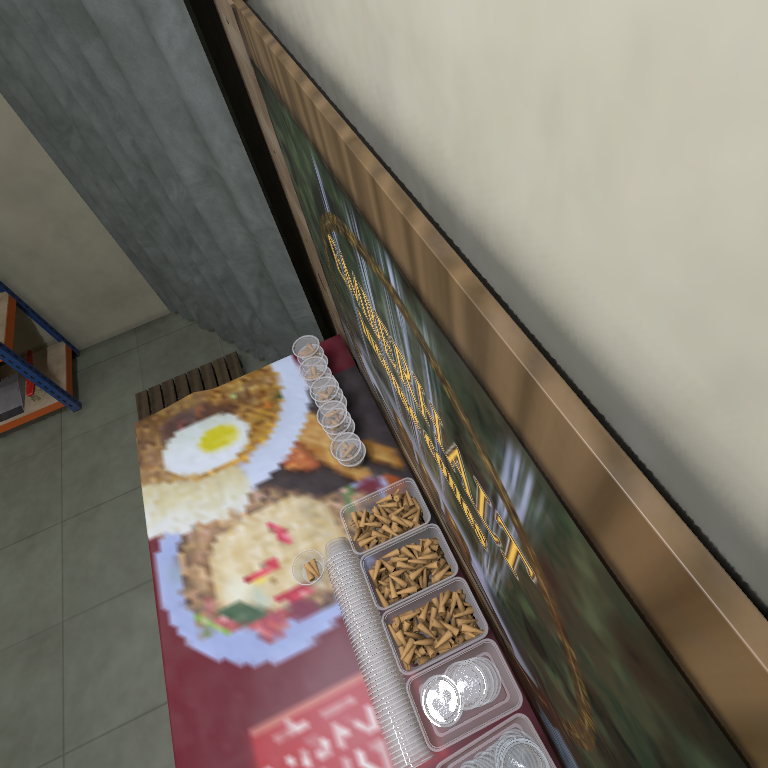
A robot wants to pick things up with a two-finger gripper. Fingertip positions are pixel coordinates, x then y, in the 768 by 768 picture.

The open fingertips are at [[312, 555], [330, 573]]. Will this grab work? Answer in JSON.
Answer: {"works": false, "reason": "slips"}

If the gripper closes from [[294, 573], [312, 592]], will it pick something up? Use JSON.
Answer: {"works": false, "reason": "misses"}

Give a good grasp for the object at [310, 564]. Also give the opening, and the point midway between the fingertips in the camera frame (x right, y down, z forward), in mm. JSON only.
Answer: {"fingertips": [[301, 576], [324, 566]], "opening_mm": 48, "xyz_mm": [-139, 366, 914]}

